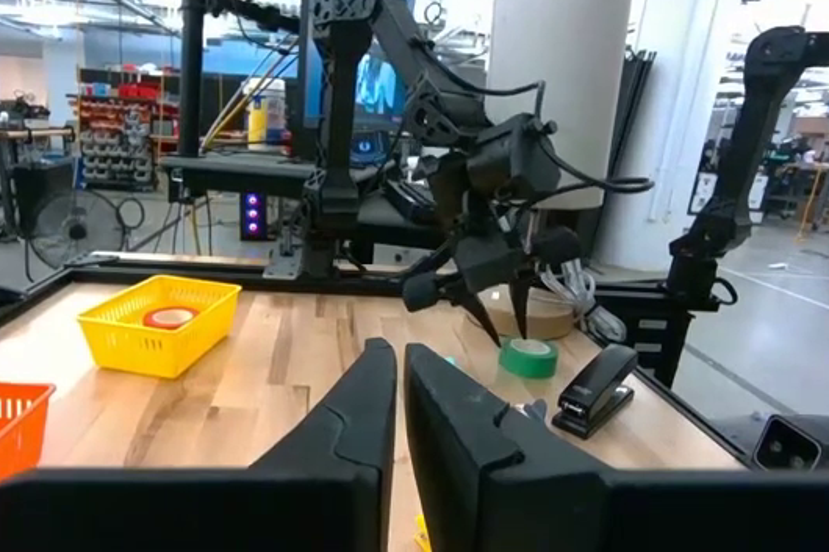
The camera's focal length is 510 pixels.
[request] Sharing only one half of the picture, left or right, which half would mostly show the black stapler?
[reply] right
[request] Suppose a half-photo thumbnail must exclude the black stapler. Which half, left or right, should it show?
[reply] left
